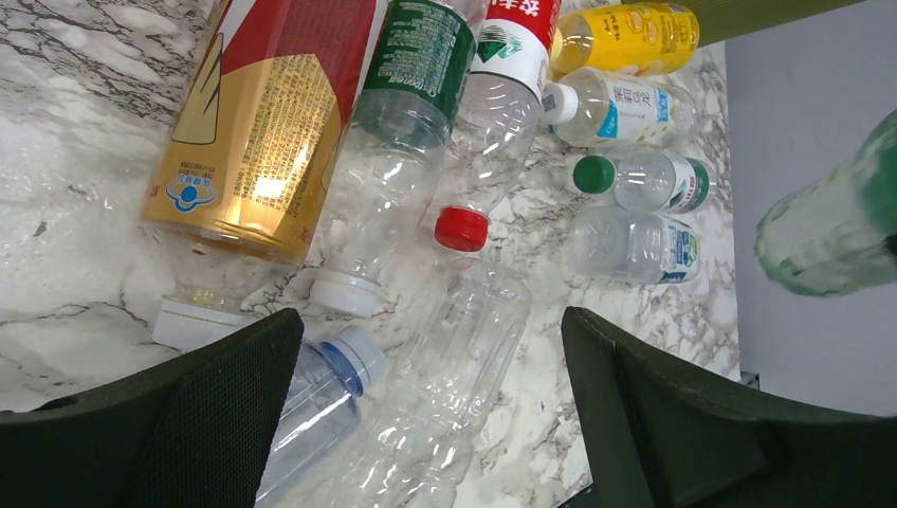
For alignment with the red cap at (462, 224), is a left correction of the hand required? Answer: No
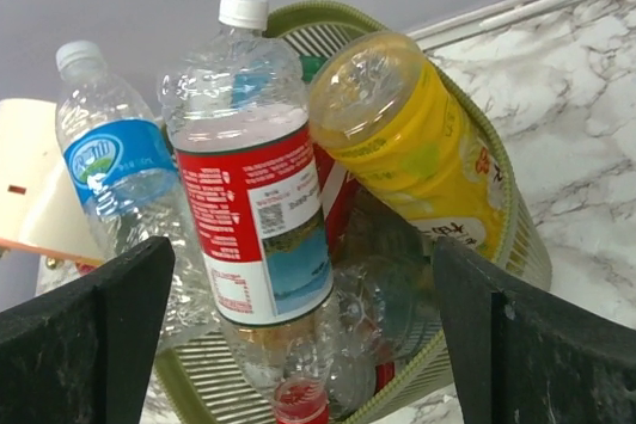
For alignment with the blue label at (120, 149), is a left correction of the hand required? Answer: Yes
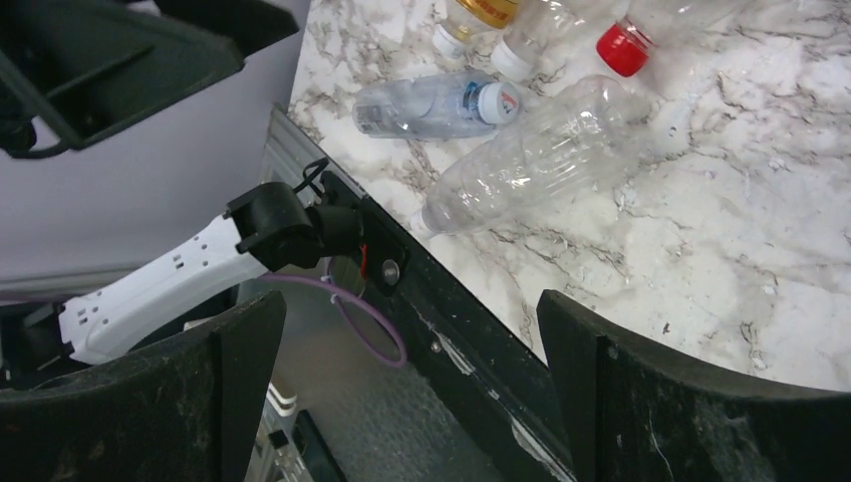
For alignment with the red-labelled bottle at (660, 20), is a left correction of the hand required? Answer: No
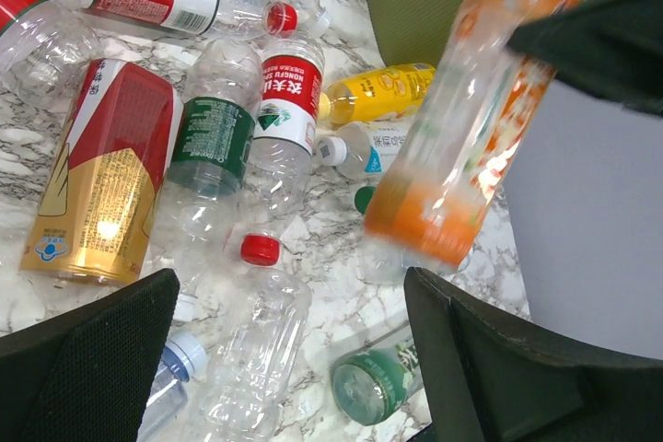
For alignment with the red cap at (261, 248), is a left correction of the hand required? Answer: Yes
